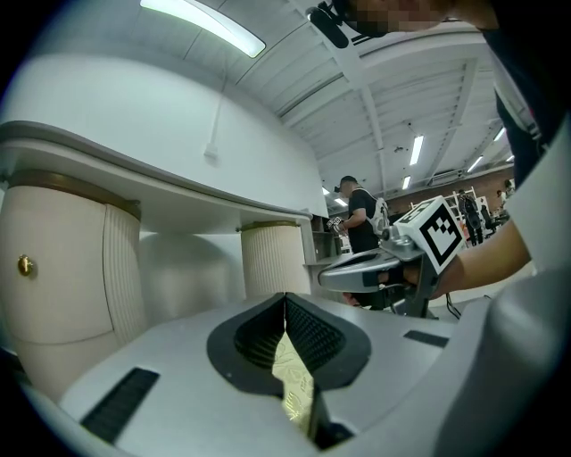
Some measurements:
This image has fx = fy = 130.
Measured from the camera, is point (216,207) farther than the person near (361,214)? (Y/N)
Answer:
N
